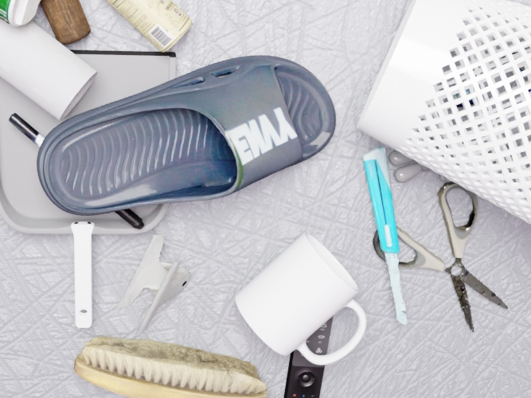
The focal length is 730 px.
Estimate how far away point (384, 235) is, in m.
0.69
